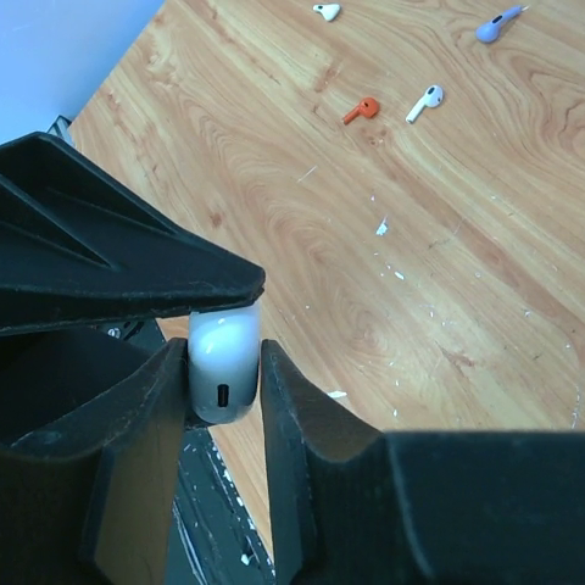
Question: The white earbud at x=224, y=338 — how wide is it in reality, in cm?
Answer: about 1.8 cm

Question: At what distance from the camera does the white earbud at x=224, y=338 appear, in cm?
Answer: about 12.4 cm

